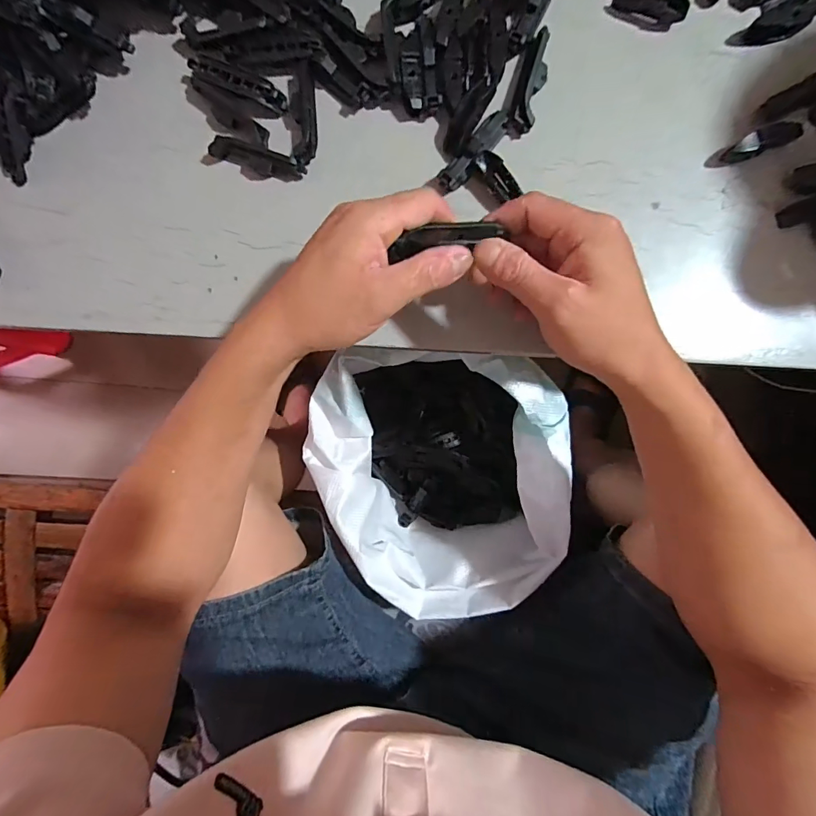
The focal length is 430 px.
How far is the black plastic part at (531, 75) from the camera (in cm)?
31.6
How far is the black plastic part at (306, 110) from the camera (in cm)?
32.8
